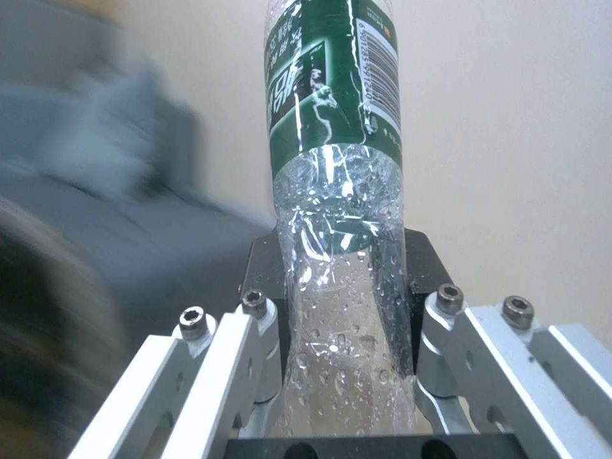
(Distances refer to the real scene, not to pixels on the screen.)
the spot at pixel [113, 293] ↔ the spot at pixel [21, 137] distance	35.0 inches
lens-to-spot at pixel [81, 159] distance	36.1 inches
the spot at pixel [611, 73] → the spot at pixel [233, 128] length	34.0 inches
greater camera distance (the spot at pixel [21, 137], the spot at pixel [113, 293])	The spot at pixel [21, 137]
the spot at pixel [611, 73] range from camera	18.2 inches
dist the spot at pixel [81, 159] to the spot at pixel [153, 215]	16.3 inches
